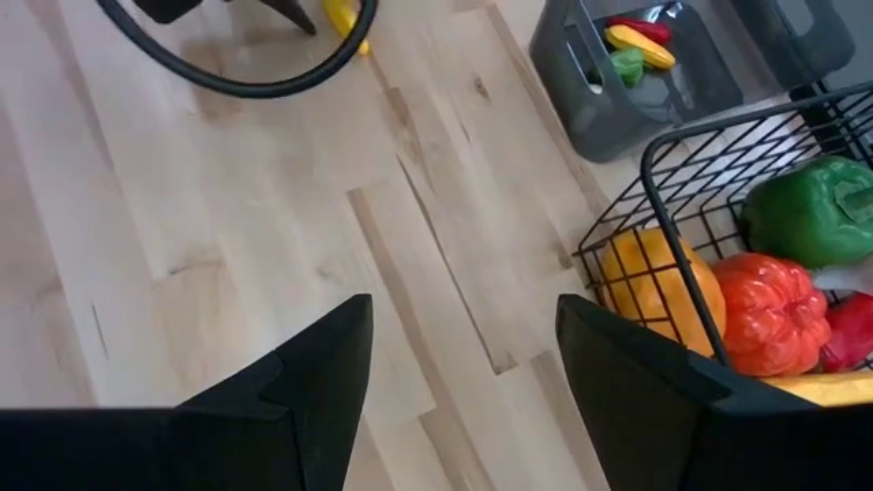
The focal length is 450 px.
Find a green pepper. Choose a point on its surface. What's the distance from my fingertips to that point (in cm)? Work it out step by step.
Where the fingertips would meet: pixel (477, 318), depth ~ 10.9 cm
Green pepper: pixel (808, 210), depth ~ 28.8 cm
Forward = object depth - fingertip depth = 28.8 - 10.9 = 17.9 cm
Right of the fingertips ~ 23.5 cm
Down from the fingertips ~ -3.9 cm
Straight-line distance = sqrt(forward**2 + right**2 + down**2) = sqrt(17.9**2 + 23.5**2 + (-3.9)**2) = 29.8 cm
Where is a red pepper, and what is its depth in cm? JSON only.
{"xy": [847, 348], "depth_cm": 30.5}
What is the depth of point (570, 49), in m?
0.307
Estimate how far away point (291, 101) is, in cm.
31.6
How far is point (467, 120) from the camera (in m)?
0.337
